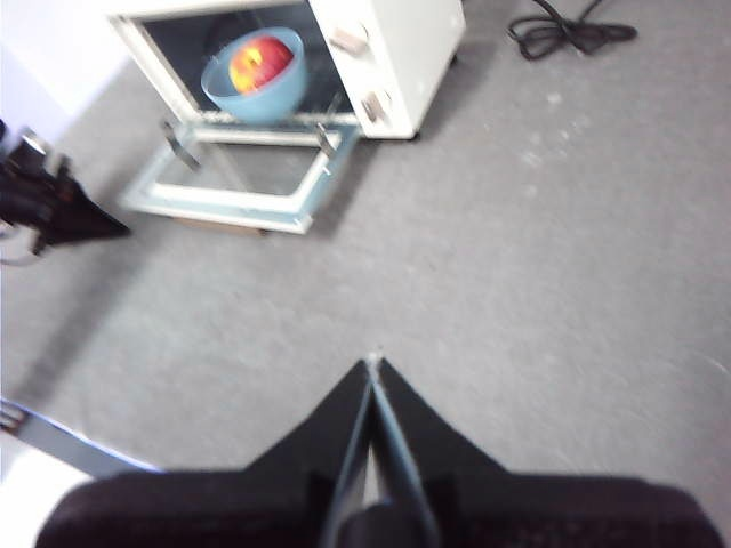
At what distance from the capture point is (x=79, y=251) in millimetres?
691

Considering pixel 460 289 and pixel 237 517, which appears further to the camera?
pixel 460 289

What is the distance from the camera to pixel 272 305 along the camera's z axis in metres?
0.54

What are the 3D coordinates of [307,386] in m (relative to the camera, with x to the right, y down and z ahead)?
(-0.061, 0.104, 0.470)

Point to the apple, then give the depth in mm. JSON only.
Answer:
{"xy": [260, 63], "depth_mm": 545}

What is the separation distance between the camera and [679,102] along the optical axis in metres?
0.53

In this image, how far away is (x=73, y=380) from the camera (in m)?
0.56

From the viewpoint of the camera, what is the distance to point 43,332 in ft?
2.03

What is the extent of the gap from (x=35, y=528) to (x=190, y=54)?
1.771ft

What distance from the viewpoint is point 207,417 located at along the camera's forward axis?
1.583ft

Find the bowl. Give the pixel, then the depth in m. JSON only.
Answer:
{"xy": [254, 94], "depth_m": 0.528}

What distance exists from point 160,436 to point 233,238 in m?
0.24

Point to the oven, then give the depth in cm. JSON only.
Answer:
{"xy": [400, 47], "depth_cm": 52.6}

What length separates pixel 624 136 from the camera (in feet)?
1.73

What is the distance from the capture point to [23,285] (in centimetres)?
68.3

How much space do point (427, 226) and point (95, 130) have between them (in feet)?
2.13

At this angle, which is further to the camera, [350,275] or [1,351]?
[1,351]

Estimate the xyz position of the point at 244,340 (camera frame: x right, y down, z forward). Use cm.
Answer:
(-13.1, 6.9, 52.2)

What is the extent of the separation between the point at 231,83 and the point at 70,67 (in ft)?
1.78
